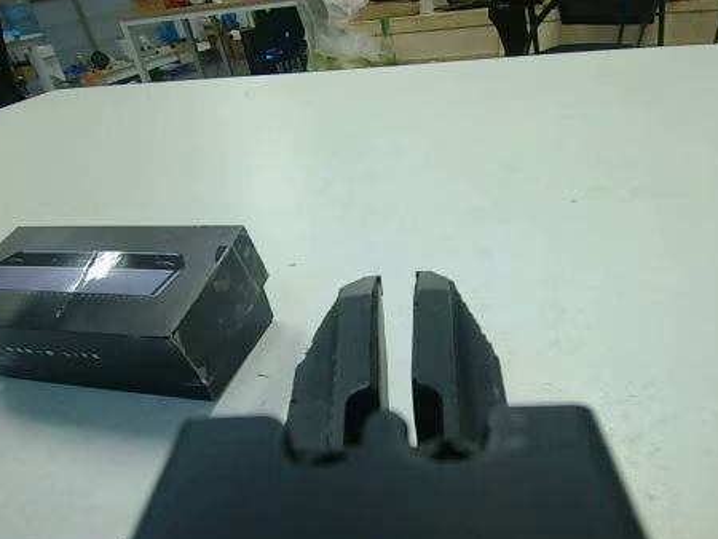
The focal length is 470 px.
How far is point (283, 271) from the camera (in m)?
0.233
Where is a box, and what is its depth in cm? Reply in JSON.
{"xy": [150, 310], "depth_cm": 15.3}
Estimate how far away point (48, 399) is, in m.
0.173
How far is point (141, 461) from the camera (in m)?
0.146
